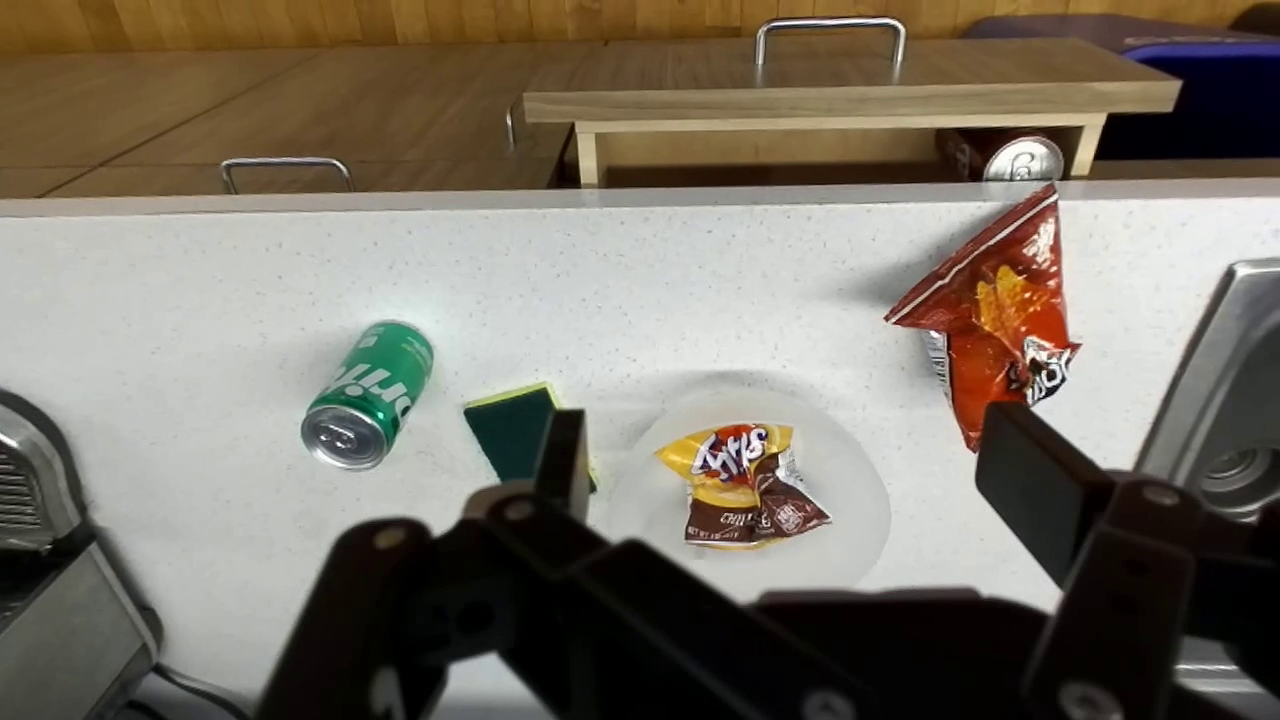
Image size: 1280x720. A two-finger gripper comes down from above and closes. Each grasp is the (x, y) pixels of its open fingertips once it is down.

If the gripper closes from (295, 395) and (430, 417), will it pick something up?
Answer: Yes

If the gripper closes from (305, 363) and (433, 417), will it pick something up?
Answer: Yes

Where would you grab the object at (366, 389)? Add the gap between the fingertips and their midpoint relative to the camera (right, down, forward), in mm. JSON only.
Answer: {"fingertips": [[306, 382], [414, 435]], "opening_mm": 76, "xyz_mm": [-189, 38, 485]}

